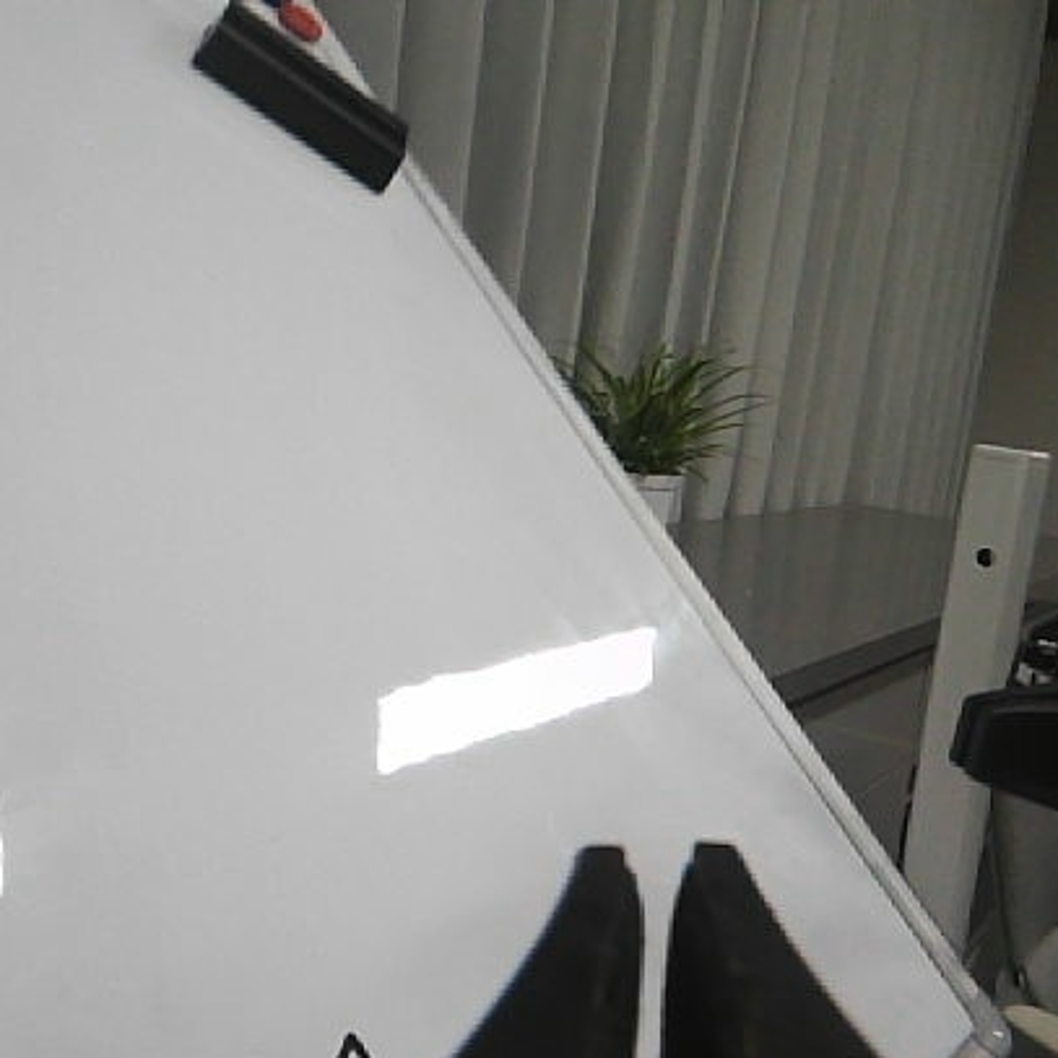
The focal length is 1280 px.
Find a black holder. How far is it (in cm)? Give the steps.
Location: (300, 89)
Endpoints: (284, 128), (329, 65)
Apparent size = √((329 - 284)² + (128 - 65)²) = 77 px
Real size ≈ 4.6 cm
Distance = focal length · real size / apparent size = 1280 · 4.6 / 77 = 76.5 cm
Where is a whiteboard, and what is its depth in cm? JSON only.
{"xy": [144, 521], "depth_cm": 47.2}
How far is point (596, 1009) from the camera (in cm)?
8.3
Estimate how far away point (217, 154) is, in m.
0.64
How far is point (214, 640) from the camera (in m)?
0.46
